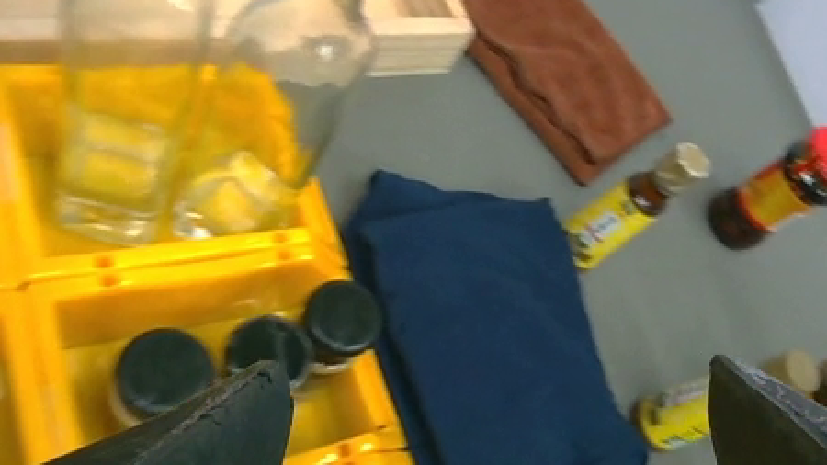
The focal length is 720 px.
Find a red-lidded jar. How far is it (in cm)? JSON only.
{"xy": [822, 170], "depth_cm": 61.7}
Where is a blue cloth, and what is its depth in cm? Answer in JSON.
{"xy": [508, 410], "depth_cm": 46.6}
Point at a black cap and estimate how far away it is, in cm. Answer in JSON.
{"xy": [164, 368], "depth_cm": 31.0}
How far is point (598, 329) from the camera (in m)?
0.593
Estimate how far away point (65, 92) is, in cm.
31.9
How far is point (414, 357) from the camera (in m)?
0.460
